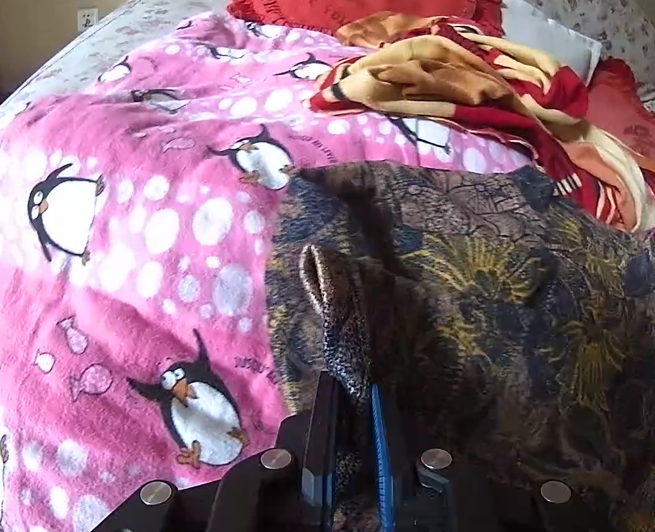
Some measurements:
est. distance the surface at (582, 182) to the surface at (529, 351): 20.2 centimetres
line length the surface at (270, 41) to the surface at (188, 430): 44.4 centimetres
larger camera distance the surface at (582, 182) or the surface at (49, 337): the surface at (582, 182)
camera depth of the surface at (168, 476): 12.4 centimetres
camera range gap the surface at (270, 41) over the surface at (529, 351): 25.3 centimetres
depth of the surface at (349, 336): 11.7 centimetres
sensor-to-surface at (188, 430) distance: 13.8 centimetres
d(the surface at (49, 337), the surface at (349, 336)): 13.4 centimetres
